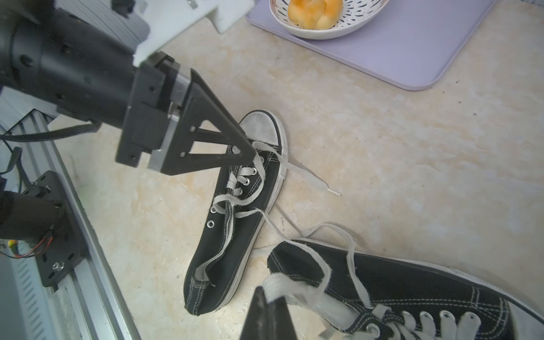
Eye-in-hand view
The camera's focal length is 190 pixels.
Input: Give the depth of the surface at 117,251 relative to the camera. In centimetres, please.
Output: approximately 28.4 centimetres
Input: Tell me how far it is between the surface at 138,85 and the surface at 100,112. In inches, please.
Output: approximately 1.6 inches
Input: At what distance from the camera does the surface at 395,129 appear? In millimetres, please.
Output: approximately 254 millimetres
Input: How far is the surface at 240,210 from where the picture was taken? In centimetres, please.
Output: approximately 23.9 centimetres
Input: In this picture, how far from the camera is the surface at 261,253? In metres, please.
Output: approximately 0.239 metres
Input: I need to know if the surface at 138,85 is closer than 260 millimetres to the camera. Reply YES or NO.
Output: YES
